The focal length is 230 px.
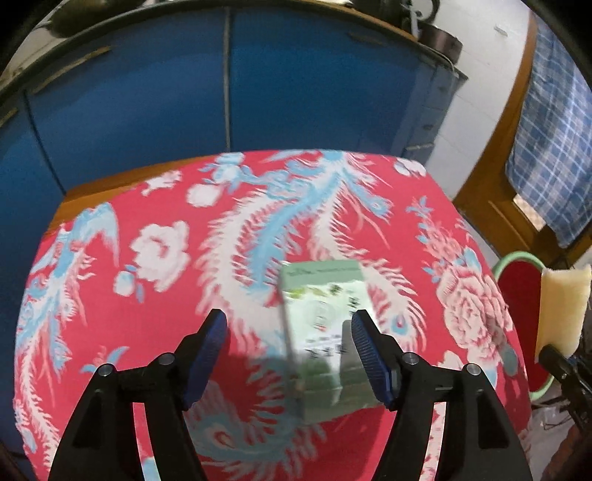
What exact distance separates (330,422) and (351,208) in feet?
0.635

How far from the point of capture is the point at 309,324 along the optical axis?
5.16 inches

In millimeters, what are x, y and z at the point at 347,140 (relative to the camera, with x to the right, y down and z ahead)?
(185, -371, 675)

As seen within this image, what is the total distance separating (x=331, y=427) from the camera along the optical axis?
0.114 metres

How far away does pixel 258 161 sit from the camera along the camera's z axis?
259 millimetres

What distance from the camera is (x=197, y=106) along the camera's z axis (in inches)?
13.70

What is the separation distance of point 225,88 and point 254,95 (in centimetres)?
7.1

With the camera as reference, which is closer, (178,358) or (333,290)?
(178,358)

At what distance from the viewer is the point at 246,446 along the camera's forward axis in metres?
0.103

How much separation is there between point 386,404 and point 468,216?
1519 millimetres

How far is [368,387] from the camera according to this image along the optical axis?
0.112 metres

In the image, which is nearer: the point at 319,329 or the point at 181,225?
the point at 319,329

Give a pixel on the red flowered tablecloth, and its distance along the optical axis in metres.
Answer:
[155,192], 0.218 metres

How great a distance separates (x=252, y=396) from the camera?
0.124 meters

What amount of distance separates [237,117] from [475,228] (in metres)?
1.438

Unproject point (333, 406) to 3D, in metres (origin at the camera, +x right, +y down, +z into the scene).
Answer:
(0.024, 0.087, 0.108)

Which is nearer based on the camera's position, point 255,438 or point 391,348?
point 391,348

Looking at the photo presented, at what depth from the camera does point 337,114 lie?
1.850 feet
